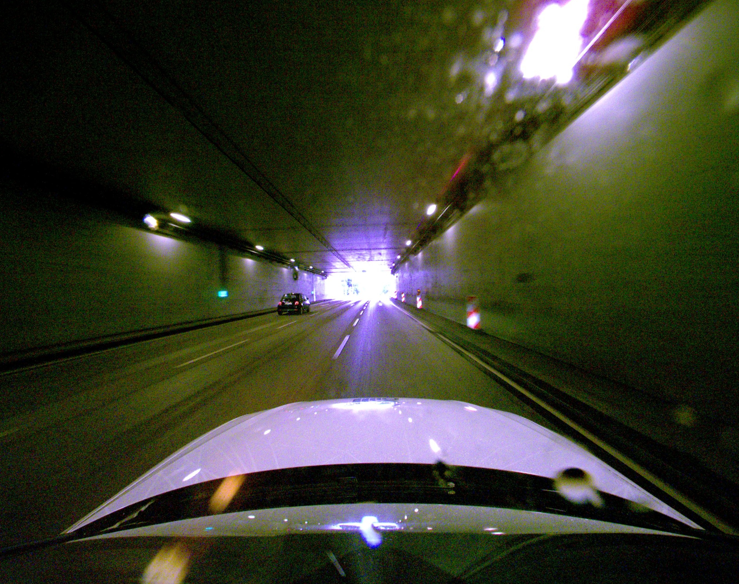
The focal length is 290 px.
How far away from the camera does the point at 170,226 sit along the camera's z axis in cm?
1296

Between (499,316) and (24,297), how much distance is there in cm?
1257

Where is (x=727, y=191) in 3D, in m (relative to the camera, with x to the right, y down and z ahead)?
(3.48, -0.97, 2.74)

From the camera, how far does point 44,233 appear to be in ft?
26.1

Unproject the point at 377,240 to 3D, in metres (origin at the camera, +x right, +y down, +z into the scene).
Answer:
(0.57, -3.79, 21.23)

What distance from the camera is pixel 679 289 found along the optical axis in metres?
3.21

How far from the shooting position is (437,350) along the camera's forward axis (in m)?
6.93

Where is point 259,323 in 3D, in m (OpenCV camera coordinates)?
(-5.53, 1.56, 14.47)

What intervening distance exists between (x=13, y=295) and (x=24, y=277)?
500 mm

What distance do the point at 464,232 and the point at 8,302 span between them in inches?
516

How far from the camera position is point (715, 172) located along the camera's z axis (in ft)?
9.21

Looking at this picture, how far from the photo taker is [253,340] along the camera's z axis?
927 centimetres

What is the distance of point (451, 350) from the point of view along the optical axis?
683 centimetres

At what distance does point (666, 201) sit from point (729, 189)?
60cm

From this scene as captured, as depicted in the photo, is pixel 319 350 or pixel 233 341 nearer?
pixel 319 350

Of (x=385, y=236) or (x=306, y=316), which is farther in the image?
(x=385, y=236)

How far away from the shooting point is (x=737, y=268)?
2697mm

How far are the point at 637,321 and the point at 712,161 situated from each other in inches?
75.6

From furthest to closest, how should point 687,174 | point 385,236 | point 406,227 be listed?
1. point 385,236
2. point 406,227
3. point 687,174

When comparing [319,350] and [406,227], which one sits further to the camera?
[406,227]

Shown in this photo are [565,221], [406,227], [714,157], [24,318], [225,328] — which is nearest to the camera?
[714,157]

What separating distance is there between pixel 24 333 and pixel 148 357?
3.35 meters

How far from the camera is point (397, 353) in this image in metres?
6.77
